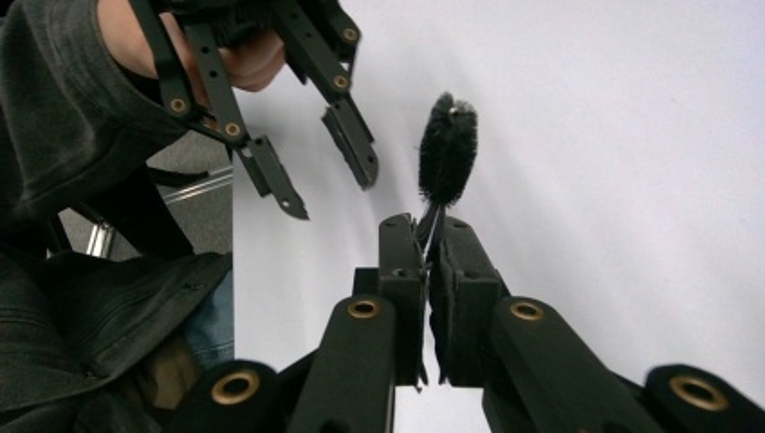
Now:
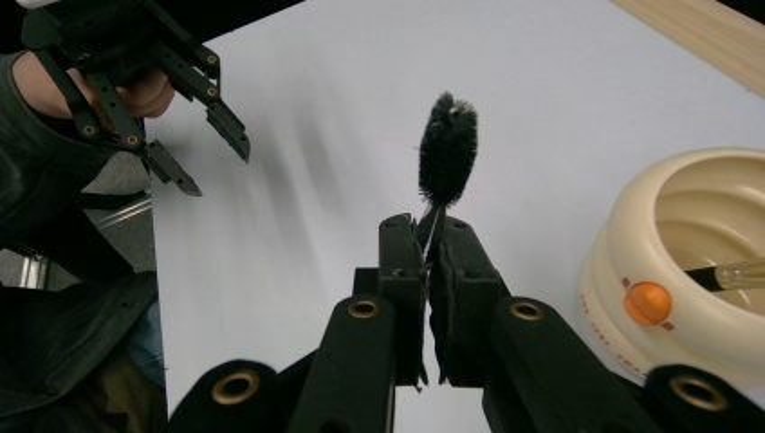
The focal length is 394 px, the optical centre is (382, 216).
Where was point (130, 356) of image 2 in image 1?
[188, 342]
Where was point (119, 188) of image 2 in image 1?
[185, 167]
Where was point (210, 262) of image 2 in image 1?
[293, 248]
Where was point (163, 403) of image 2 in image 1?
hidden
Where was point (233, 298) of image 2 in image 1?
[320, 296]
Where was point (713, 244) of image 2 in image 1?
out of view
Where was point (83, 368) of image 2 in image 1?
[137, 352]
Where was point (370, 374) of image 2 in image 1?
on the gripper
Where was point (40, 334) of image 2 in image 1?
[98, 306]
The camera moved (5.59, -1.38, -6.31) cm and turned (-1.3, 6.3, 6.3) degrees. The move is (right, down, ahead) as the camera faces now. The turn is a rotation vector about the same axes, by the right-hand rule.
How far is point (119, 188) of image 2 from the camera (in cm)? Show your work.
Match in image 1: (185, 167)
Lens distortion: small
With the camera's turn undone = (185, 167) rotated by (1.3, -6.3, -6.3) degrees = (122, 180)
Shift in y = 180 − 188 = -8 px, too small to triangulate
Depth ≈ 138.5 cm
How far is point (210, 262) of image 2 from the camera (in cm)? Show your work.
Match in image 1: (293, 248)
Lens distortion: small
With the camera's turn undone = (293, 248) rotated by (1.3, -6.3, -6.3) degrees = (250, 252)
Shift in x = 250 − 210 = 40 px
Pixels from centre = 250 − 382 = -132 px
Depth = (focal length × move right − pixels from centre × move ahead) / shift = (394 × 5.59 − (-132) × (-6.31)) / 40 = (2202.46 − 832.92) / 40 = 1369.54 / 40 = 34.2 cm
